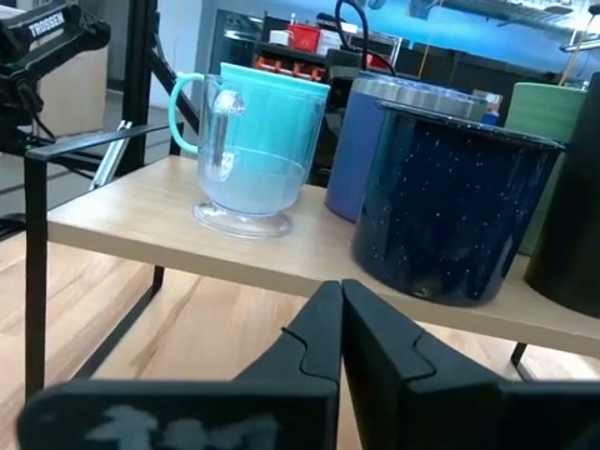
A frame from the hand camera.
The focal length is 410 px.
* **the surface at (x=340, y=219) depth (from camera) (meters):** 0.31
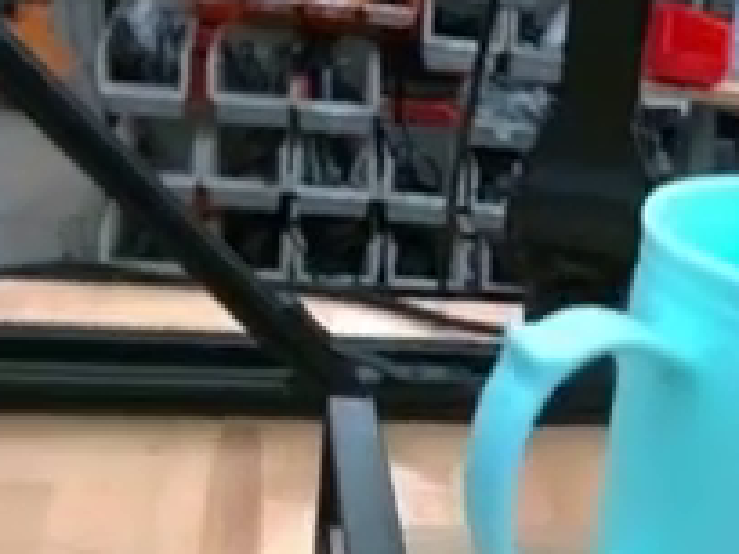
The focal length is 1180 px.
* **the surface at (x=298, y=27) depth (from camera) (meters):** 2.22
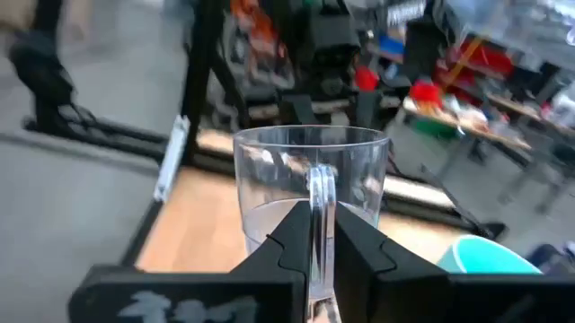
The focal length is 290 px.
* **the surface at (x=287, y=257) depth (from camera) (meters):** 0.06
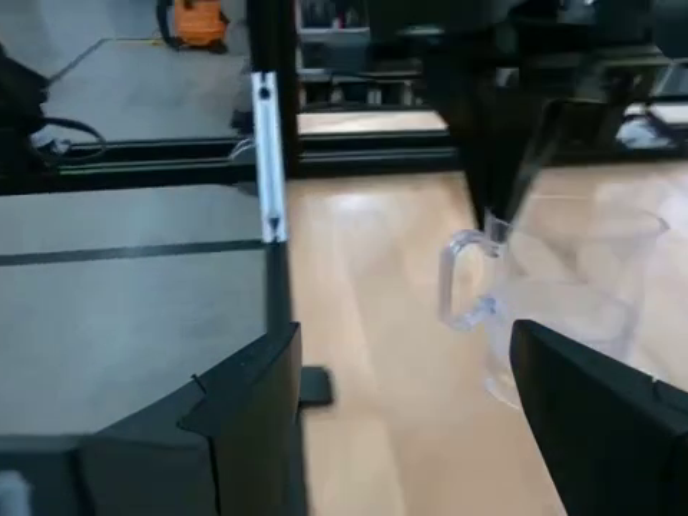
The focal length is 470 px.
* **the surface at (x=116, y=275) depth (from camera) (meters):** 1.68
